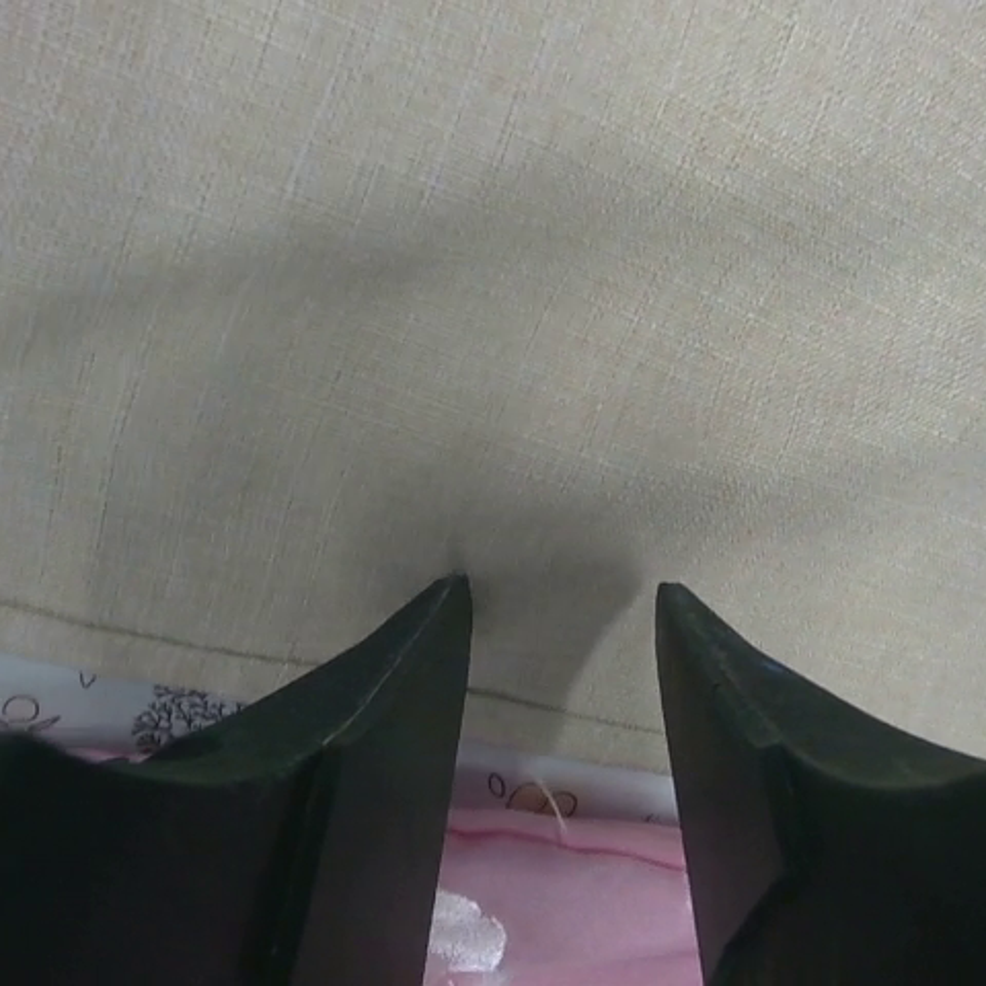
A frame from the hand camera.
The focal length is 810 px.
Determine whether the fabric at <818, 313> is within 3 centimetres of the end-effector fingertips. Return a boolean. False
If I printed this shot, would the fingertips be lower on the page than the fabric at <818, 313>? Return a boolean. True
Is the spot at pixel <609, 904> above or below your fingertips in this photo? Below
